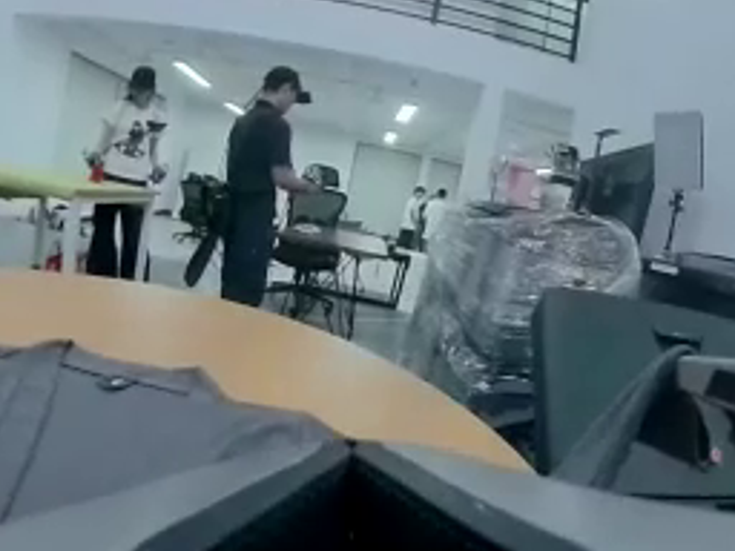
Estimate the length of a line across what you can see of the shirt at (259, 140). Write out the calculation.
True span ≈ 43.4 cm
Edge pixels: (259, 101), (259, 190)
Span in the image = 190 − 101 = 89 px
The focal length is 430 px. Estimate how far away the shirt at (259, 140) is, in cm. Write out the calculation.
Distance from the camera = focal length × true span / span in the image = 430 × 43.4 / 89 = 209.7 cm
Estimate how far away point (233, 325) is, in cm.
73.3
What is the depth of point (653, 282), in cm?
129.6
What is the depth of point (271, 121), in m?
1.999
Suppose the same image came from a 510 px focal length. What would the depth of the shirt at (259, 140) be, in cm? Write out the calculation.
Distance from the camera = focal length × true span / span in the image = 510 × 43.4 / 89 = 248.7 cm
